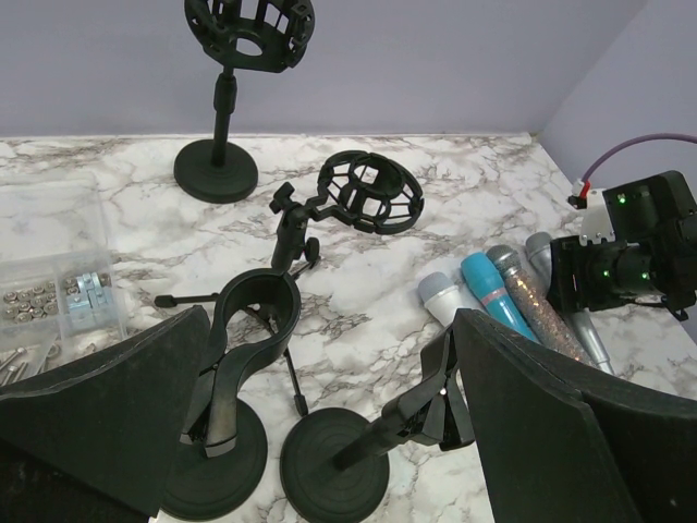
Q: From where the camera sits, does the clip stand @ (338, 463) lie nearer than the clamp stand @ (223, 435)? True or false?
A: False
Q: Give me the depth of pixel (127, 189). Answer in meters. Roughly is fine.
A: The camera is 0.53 meters from pixel (127, 189).
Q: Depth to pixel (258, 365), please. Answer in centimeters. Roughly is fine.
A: About 23 centimeters.
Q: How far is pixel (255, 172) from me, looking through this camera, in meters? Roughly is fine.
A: Maybe 0.59 meters.
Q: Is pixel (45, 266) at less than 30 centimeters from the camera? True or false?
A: False
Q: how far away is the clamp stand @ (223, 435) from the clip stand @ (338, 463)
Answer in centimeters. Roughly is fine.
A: approx 24 centimeters
